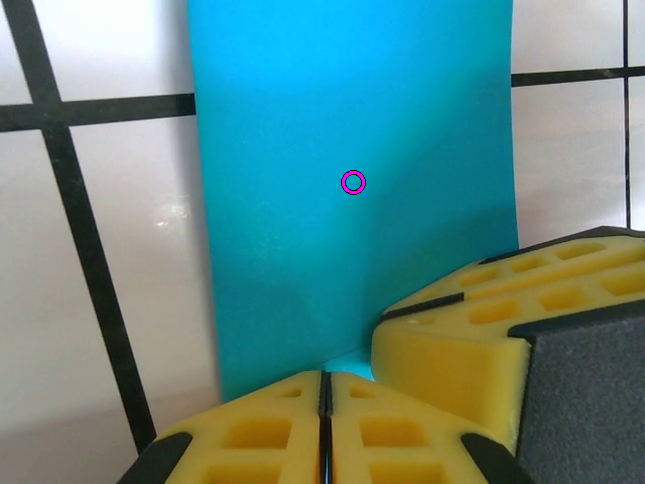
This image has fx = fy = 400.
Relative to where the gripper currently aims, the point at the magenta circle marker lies 0.6 centimetres right and 4.4 centimetres up.
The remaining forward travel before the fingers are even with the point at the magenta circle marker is 2.2 centimetres.
